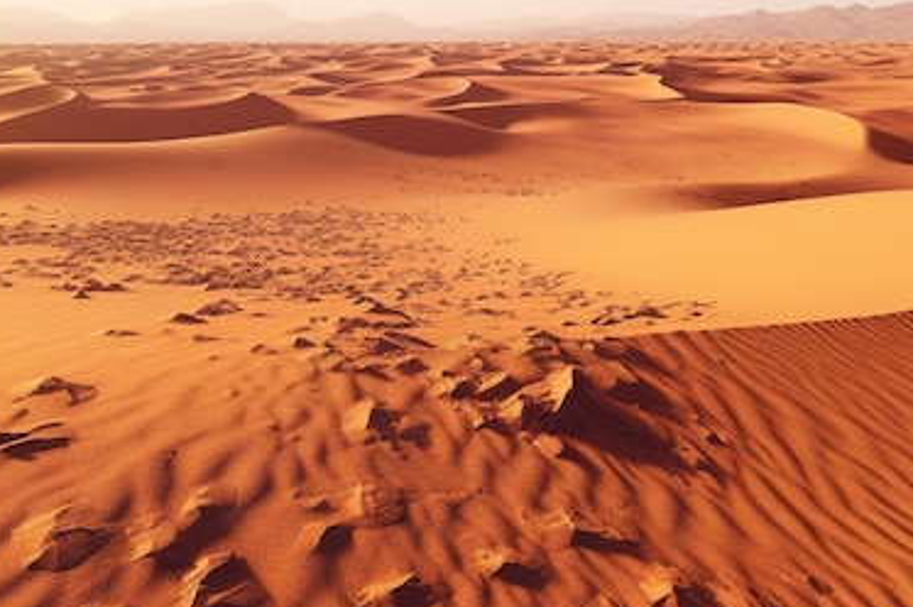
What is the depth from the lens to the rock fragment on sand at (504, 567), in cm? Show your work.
Edges: (472, 559), (543, 572)
Physical span across the line of sight ≈ 37.0 cm
Span in pixels = √((543 - 472)² + (572 - 559)²) = 72 px
Focal length ≈ 750 px
Distance from the camera = focal length × physical span / span in pixels = 750 × 37.0 / 72 = 385.4 cm
